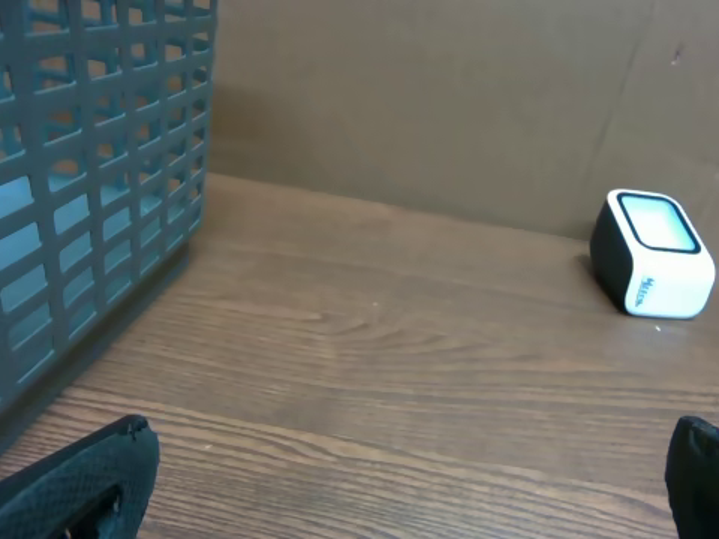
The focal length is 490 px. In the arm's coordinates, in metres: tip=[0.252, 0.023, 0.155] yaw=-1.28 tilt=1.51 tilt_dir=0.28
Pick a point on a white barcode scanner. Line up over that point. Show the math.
White barcode scanner: pixel (652, 276)
Going straight down, the gripper lands: below the picture
Error right in the picture: about 0.257 m
Error up in the picture: about 0.330 m
Picture right, in the arm's axes = (cos(yaw), sin(yaw)) = (cos(-1.28), sin(-1.28)) = (0.287, -0.958)
Picture up, in the arm's axes = (-sin(yaw), cos(yaw)) = (0.958, 0.287)
Move = error right * picture right + error up * picture up = 0.257 * (0.287, -0.958) + 0.330 * (0.958, 0.287) = (0.390, -0.151) m
New position = tip + move = (0.252, 0.023) + (0.390, -0.151) = (0.642, -0.128) m
Length of the move = sqrt(0.390^2 + (-0.151)^2) = 0.418 m
Lined up already (within 0.02 m)? 0.418 >= 0.02, so no
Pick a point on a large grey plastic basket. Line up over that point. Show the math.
Large grey plastic basket: pixel (45, 195)
Going straight down, the gripper lands: below the picture
Error right in the picture: about -0.162 m
Error up in the picture: about 0.145 m
Picture right, in the arm's axes = (cos(yaw), sin(yaw)) = (cos(-1.28), sin(-1.28)) = (0.287, -0.958)
Picture up, in the arm's axes = (-sin(yaw), cos(yaw)) = (0.958, 0.287)
Move = error right * picture right + error up * picture up = -0.162 * (0.287, -0.958) + 0.145 * (0.958, 0.287) = (0.092, 0.197) m
New position = tip + move = (0.252, 0.023) + (0.092, 0.197) = (0.344, 0.220) m
Length of the move = sqrt(0.092^2 + 0.197^2) = 0.217 m
Lined up already (within 0.02 m)? 0.217 >= 0.02, so no
